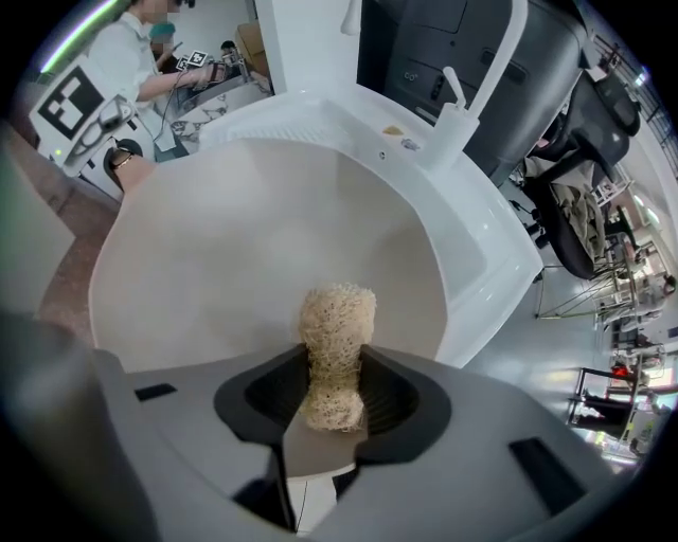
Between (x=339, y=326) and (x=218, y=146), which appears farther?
(x=218, y=146)

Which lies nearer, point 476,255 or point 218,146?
point 218,146

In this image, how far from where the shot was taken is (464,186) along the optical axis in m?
0.213

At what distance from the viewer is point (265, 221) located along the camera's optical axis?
0.651 ft

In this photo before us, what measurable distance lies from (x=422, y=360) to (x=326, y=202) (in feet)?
0.659

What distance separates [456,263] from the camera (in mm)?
194

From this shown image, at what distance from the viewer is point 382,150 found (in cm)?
28.4

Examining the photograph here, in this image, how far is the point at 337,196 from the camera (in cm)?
20.4

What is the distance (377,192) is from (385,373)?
18.5cm

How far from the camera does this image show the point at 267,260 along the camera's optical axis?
0.619 feet

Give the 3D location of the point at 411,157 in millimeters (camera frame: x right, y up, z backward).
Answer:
(140, 205, -248)

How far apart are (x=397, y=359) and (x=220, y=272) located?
20.6cm

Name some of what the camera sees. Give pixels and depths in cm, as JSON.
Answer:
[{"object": "white tap", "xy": [449, 136], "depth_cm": 16.5}]

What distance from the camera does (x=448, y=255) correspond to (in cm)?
20.1

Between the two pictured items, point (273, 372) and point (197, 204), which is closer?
point (273, 372)

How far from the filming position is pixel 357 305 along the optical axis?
10.2 cm

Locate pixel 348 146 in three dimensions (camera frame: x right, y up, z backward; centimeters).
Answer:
(2.8, 29.3, -33.6)

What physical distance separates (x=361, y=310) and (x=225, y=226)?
0.198 meters
